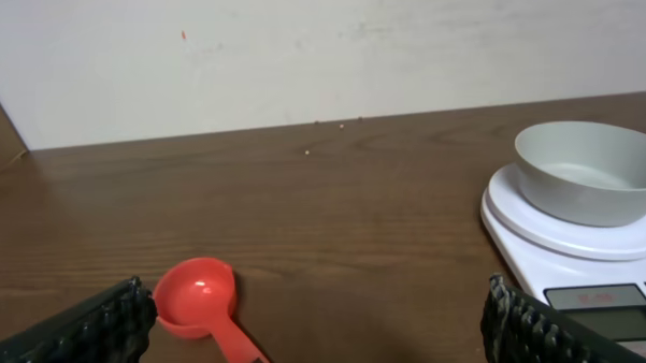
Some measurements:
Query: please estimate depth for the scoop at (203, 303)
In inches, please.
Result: 11.5 in.
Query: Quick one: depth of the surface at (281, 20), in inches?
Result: 20.8 in.
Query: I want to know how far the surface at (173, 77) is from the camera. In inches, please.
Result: 22.5 in.
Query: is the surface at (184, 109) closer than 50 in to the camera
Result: Yes.
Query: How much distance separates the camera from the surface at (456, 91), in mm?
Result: 590 mm.
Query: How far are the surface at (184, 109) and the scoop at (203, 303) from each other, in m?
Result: 0.410 m.
